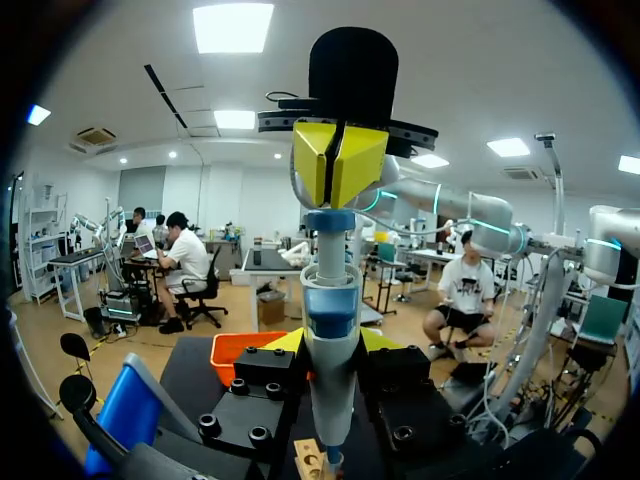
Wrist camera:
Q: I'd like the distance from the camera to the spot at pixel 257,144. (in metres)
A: 3.30 metres.
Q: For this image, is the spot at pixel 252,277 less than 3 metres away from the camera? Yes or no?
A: Yes.
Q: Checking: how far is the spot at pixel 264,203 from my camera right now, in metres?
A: 5.05 metres.
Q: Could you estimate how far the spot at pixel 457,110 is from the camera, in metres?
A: 1.84 metres.
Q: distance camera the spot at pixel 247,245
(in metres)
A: 5.00 metres.
